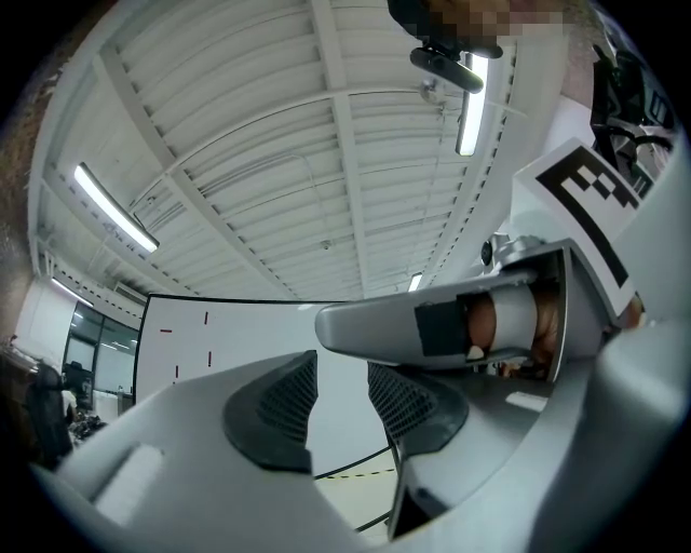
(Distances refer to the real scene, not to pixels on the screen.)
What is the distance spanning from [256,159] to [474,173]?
249.9 cm

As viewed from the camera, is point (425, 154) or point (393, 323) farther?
point (425, 154)

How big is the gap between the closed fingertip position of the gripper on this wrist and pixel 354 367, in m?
0.853

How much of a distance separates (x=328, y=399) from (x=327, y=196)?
1.815 m

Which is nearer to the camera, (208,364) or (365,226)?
(208,364)

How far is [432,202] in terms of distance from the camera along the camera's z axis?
204.7 centimetres

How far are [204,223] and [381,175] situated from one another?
77.09 inches

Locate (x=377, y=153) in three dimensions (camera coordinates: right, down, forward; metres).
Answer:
(0.319, -1.209, 1.403)

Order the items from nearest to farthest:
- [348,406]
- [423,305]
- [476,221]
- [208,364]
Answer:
[423,305] → [208,364] → [348,406] → [476,221]

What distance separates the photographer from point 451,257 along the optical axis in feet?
10.924

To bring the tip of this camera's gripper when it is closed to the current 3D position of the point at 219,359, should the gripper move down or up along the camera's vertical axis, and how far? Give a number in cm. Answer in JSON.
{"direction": "down", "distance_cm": 32.8}

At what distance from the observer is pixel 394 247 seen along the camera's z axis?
109.38 inches

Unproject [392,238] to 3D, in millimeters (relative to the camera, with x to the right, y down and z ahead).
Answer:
(763, -589, 2562)

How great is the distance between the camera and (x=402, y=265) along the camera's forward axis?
333.3 centimetres

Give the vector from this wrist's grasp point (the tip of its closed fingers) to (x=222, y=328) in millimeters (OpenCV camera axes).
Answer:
(-596, 209, 542)

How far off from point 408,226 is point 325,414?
8.196ft

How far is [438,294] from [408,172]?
2.068 metres

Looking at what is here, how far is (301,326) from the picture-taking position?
0.838 metres

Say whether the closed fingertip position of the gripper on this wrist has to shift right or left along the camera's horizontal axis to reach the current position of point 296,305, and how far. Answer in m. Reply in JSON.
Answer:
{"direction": "left", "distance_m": 0.287}

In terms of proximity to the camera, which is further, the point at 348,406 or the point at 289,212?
the point at 289,212

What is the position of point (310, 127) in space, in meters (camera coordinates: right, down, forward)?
(-0.298, -1.242, 1.090)

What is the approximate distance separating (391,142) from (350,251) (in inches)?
65.37

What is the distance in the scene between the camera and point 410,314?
6.6 cm

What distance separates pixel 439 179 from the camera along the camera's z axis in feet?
5.713

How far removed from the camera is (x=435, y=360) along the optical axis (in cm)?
6.2

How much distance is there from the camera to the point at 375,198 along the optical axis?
73.15 inches

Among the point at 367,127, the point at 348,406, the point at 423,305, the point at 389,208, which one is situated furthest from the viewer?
the point at 389,208
